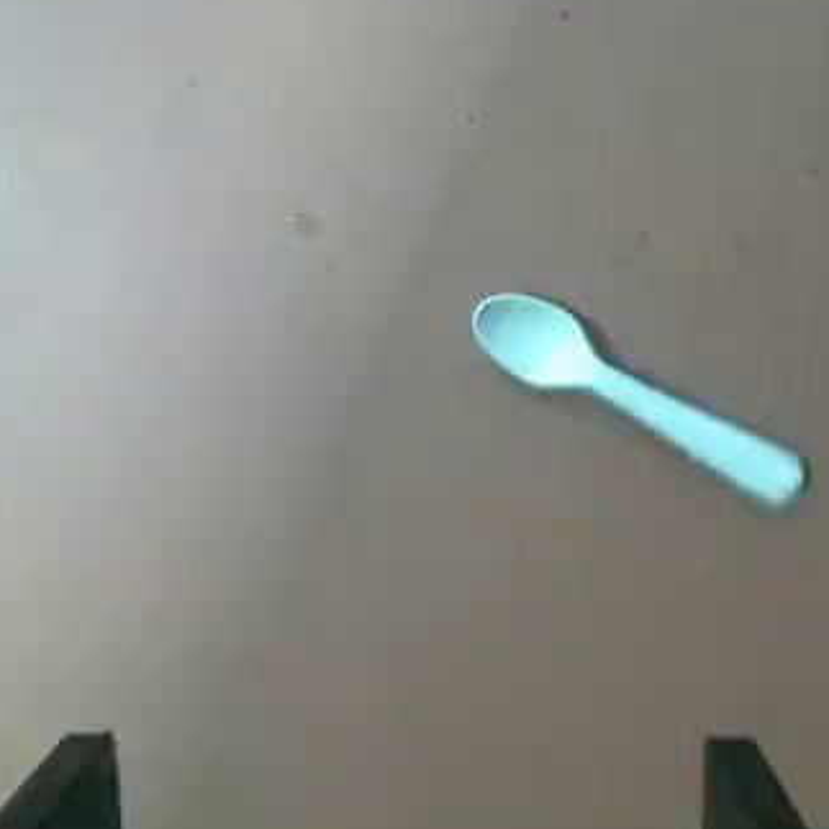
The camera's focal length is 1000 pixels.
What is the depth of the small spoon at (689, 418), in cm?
41.2
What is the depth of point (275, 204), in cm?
39.9
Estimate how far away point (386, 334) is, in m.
0.408
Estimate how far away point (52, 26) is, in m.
0.389
